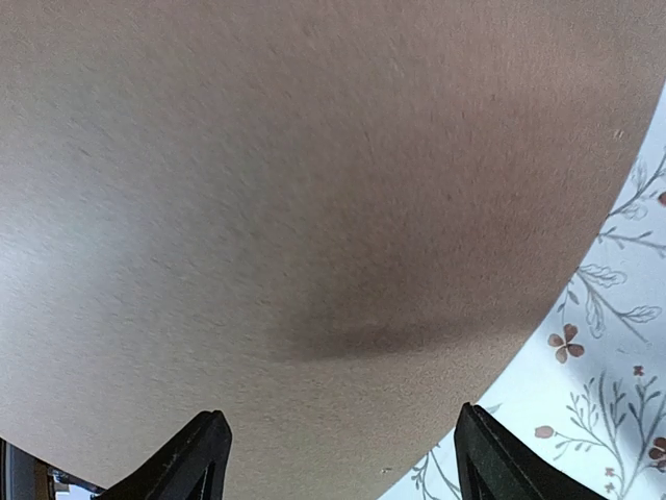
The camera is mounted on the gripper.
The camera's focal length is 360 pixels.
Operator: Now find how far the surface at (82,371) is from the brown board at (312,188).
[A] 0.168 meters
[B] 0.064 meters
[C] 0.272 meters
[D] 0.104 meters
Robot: D
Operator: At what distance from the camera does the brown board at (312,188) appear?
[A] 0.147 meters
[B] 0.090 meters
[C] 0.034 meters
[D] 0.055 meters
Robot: B
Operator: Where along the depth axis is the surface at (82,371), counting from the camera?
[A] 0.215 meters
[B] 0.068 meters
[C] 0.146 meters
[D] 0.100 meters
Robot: D
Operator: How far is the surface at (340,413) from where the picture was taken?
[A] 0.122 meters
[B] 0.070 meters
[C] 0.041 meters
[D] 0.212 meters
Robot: A
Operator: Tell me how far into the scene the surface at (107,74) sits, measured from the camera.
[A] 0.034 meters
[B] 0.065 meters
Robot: B
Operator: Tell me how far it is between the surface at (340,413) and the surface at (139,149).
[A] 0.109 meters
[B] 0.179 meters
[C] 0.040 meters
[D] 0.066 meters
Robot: A
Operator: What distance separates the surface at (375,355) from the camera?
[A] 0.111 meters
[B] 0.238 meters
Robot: A
